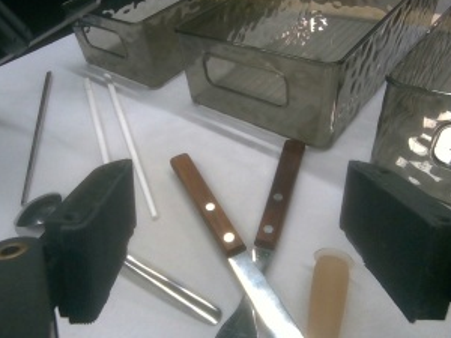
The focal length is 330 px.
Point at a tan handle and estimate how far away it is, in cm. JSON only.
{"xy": [331, 272], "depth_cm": 17.1}
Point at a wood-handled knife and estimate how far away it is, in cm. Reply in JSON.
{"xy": [275, 319], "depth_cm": 16.7}
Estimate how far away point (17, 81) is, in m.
0.44
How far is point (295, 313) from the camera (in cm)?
17.4
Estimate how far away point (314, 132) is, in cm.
24.9
